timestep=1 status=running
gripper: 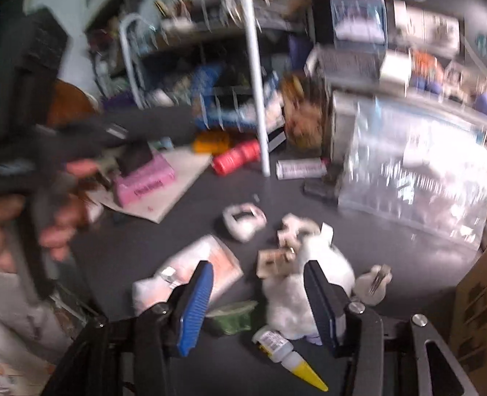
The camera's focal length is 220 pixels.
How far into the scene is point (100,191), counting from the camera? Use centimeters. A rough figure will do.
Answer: 40 centimetres
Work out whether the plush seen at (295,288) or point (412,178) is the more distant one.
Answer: point (412,178)
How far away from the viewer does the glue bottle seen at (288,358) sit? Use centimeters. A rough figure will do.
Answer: 14 centimetres
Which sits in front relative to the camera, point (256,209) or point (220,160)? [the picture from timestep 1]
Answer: point (256,209)
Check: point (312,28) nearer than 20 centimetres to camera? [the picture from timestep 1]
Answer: no
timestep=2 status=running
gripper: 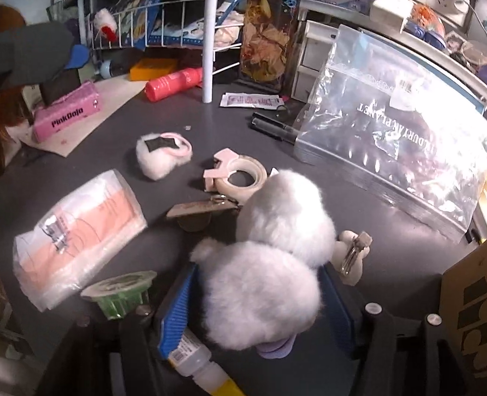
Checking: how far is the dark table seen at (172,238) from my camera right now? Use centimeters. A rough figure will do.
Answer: 15 centimetres
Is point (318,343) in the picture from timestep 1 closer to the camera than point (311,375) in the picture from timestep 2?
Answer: no
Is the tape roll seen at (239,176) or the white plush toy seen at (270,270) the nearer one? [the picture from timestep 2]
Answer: the white plush toy
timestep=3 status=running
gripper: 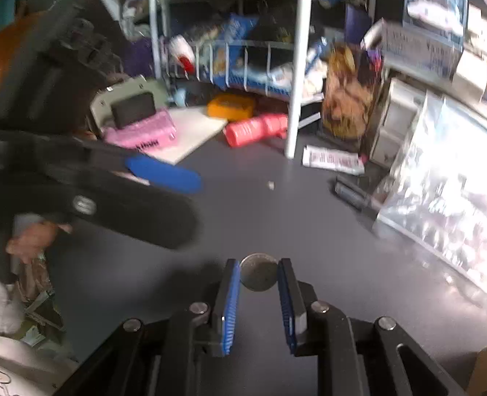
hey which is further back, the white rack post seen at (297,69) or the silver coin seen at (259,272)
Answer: the white rack post
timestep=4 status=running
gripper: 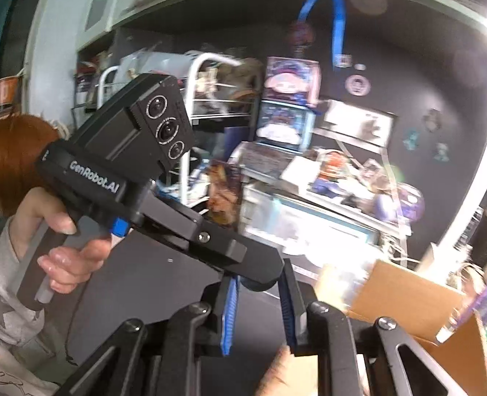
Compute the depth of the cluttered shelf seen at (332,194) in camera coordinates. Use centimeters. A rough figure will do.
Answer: 37 centimetres
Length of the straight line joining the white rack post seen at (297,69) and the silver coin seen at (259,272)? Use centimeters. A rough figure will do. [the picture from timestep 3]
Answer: 21 centimetres
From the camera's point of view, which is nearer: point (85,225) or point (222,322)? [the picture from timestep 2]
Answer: point (222,322)
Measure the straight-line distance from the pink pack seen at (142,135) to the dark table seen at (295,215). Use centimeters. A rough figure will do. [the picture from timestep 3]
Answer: 23 centimetres
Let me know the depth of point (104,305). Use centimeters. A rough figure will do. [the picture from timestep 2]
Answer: 9 centimetres
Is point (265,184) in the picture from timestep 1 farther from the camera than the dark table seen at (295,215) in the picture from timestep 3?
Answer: yes
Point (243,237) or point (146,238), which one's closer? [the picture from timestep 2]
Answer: point (243,237)
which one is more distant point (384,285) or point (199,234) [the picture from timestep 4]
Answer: point (384,285)
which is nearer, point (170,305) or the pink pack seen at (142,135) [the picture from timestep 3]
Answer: point (170,305)
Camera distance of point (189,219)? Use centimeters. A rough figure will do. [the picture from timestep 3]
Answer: 8 centimetres
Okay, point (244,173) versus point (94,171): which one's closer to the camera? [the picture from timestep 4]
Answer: point (94,171)
